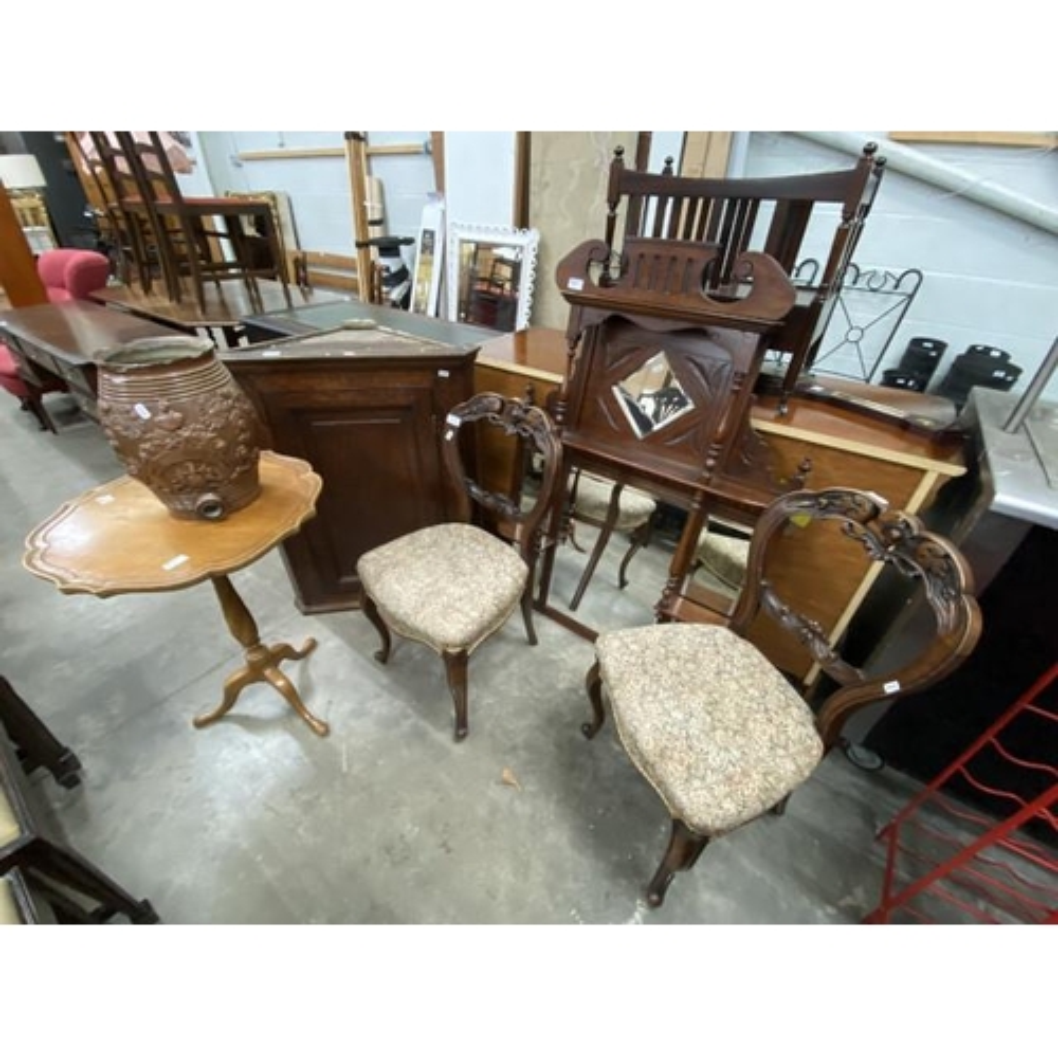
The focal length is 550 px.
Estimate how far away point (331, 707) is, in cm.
153.0
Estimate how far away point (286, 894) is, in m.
1.177
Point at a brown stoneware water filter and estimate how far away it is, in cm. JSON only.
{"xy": [180, 424], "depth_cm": 97.6}
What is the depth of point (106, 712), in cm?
148.8
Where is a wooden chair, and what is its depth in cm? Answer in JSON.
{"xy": [743, 697], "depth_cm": 110.9}
